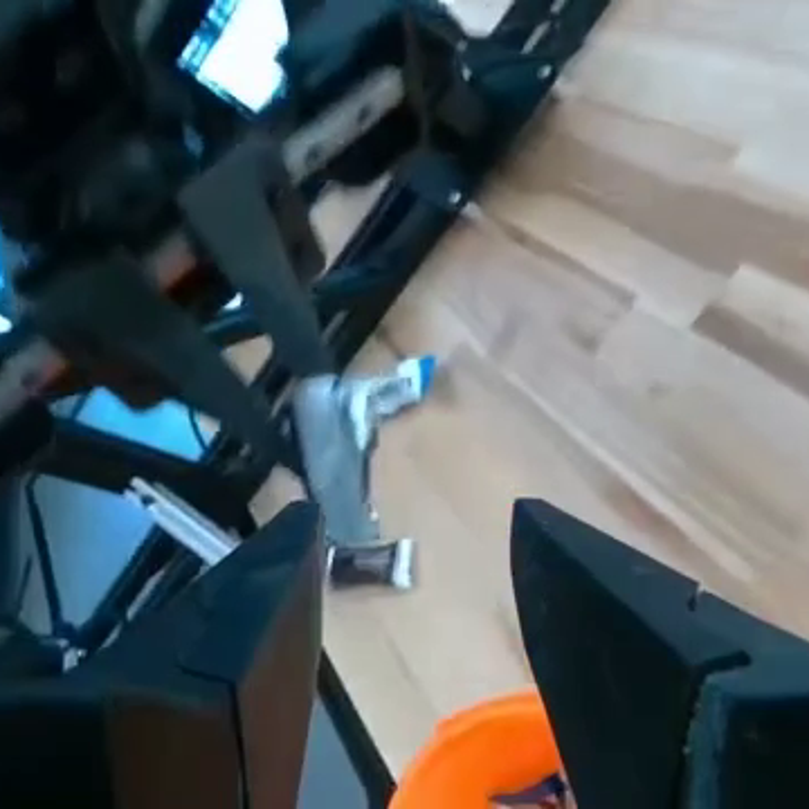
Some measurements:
From the lens, the orange basket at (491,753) is about 0.310 m away.
Taken left-right from the claw, the orange basket is located 0.046 m right.
